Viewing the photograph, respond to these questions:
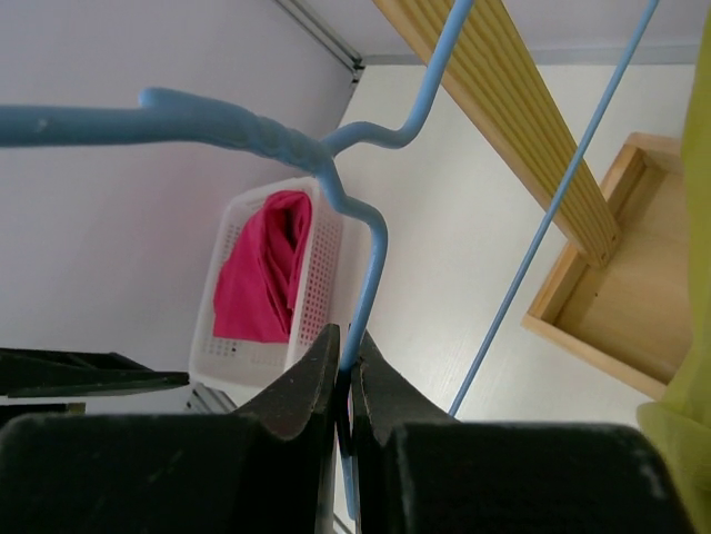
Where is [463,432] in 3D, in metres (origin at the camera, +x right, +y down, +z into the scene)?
(0.008, 0.012, 0.033)

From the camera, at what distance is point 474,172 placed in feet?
2.046

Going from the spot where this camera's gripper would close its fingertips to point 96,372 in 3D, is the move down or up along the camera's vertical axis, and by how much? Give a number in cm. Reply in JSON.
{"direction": "down", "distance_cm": 2.6}

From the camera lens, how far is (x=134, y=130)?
77mm

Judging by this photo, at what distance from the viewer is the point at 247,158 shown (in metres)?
0.835

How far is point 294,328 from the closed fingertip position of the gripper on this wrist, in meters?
0.487

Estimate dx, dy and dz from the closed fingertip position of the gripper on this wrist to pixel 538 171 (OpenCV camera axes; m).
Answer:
(0.132, -0.089, 0.155)

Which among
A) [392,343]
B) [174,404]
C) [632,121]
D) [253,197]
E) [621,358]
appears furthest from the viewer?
[174,404]

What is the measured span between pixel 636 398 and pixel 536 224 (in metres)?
0.226

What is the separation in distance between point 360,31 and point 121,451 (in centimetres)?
88.3

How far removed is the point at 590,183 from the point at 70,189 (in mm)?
701

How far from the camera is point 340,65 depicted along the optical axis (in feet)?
2.957

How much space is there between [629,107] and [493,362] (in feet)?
1.129

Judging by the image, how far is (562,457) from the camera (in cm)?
3.2

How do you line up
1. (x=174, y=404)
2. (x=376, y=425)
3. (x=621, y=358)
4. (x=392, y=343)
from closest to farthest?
(x=376, y=425), (x=621, y=358), (x=392, y=343), (x=174, y=404)

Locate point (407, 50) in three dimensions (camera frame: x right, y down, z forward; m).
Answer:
(0.093, -0.395, 0.778)

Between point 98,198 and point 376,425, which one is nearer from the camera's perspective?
point 376,425

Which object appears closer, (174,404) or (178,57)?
(178,57)

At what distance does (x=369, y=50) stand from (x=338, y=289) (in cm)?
47.6

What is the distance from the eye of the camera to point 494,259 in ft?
1.865

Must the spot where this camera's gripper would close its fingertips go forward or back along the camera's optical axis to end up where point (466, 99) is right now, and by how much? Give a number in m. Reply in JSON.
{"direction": "forward", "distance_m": 0.087}

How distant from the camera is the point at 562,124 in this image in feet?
0.981

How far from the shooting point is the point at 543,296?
0.466 m

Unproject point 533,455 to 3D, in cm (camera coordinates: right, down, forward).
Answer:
(1.3, 1.4, 3.2)

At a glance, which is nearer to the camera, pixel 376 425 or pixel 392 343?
pixel 376 425

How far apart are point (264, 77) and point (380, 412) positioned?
840mm

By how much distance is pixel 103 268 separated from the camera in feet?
2.388
